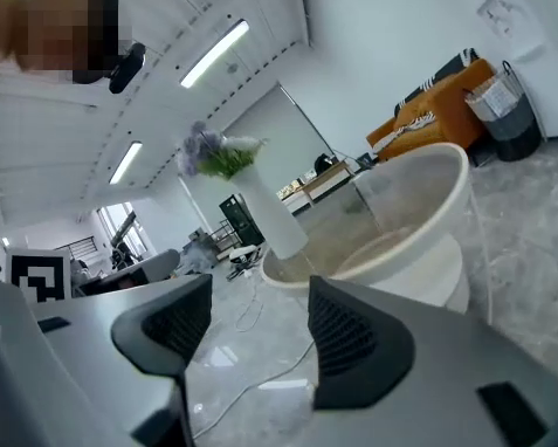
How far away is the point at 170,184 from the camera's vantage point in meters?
4.002

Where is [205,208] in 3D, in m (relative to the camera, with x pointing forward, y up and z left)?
(4.075, 0.323, 1.787)

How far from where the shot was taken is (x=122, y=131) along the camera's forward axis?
6.327ft

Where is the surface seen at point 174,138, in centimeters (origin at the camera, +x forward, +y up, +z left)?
(308.1, 174.4, 220.5)

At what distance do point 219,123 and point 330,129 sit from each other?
2304mm

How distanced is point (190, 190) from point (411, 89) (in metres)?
4.596

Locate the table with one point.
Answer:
(414, 235)

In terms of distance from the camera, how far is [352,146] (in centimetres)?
294.3

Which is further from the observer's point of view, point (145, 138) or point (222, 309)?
point (145, 138)

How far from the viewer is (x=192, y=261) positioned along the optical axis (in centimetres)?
394.9

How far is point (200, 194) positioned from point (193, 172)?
405.1 cm

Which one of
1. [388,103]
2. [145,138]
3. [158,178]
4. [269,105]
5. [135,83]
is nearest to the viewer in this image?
[135,83]

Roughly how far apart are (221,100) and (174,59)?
4.979 ft

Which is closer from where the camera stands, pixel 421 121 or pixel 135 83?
pixel 421 121

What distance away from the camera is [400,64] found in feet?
4.106

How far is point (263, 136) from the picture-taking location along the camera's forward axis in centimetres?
333.6

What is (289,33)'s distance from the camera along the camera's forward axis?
2.036m

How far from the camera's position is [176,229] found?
4.412 metres
